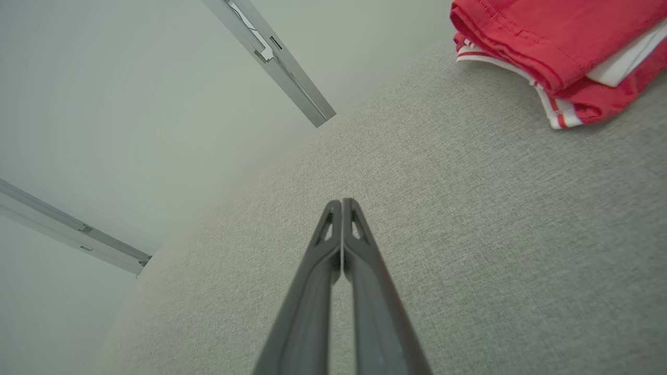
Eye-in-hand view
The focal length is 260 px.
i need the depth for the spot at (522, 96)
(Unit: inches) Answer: 8.0 inches
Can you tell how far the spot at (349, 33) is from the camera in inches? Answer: 24.3 inches
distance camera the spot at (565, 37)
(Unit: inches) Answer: 6.2 inches
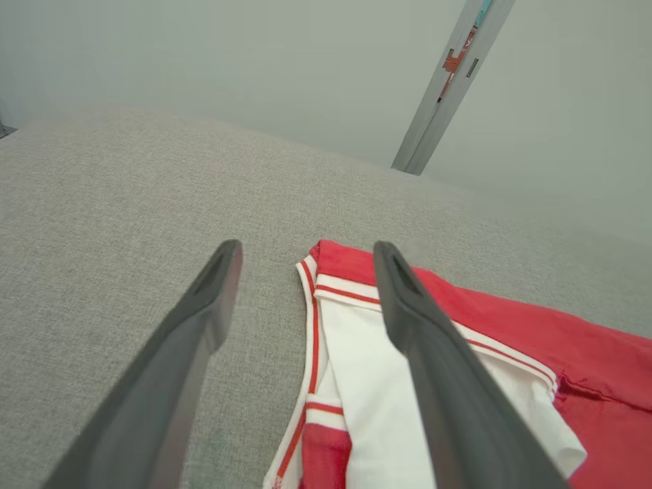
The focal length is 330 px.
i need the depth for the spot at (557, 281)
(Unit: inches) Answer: 13.6 inches
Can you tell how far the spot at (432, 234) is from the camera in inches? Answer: 13.4 inches
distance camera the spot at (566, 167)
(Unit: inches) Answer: 30.1 inches
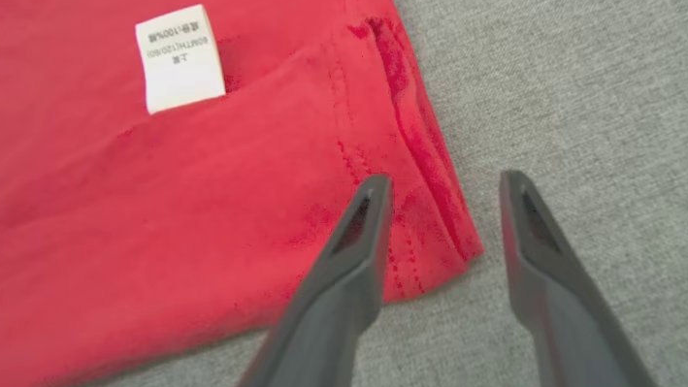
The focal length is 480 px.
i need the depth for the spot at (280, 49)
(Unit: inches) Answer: 6.9 inches
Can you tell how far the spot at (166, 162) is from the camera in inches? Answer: 6.9 inches
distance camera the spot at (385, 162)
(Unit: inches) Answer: 5.5 inches
